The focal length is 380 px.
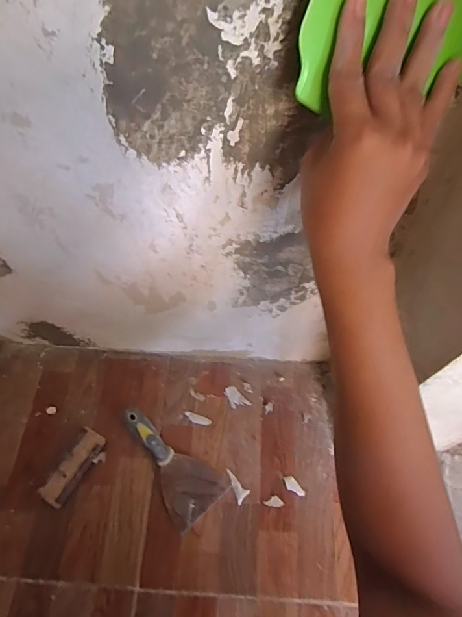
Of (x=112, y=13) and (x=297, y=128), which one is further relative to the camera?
(x=297, y=128)

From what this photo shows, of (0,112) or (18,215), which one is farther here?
(18,215)

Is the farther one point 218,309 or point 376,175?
point 218,309

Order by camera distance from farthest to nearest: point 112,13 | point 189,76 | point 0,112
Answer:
point 0,112
point 189,76
point 112,13

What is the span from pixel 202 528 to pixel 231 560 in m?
0.061

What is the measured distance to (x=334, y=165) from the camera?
239mm

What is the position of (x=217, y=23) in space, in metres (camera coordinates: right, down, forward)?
(-0.009, -0.182, 0.246)

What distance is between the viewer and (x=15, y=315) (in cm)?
63.9

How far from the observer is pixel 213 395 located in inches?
26.97

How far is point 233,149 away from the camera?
1.066ft

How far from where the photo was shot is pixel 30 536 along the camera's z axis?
582mm

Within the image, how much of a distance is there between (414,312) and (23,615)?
649 mm

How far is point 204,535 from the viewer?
58.1 cm

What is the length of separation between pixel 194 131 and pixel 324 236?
142 mm

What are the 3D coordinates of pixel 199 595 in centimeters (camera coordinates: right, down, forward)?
(-4.5, 40.9, 54.9)

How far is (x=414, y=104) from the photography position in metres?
0.239

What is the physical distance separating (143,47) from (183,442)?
56.0 centimetres

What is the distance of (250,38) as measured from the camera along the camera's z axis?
9.92 inches

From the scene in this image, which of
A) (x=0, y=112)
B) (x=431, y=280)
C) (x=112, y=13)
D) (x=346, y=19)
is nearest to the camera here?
(x=346, y=19)

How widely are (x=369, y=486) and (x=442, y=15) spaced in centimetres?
30.1

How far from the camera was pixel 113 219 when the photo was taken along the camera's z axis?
1.349 ft

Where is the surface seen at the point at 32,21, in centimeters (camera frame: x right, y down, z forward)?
(-13.0, -18.8, 25.3)

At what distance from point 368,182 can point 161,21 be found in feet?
0.555
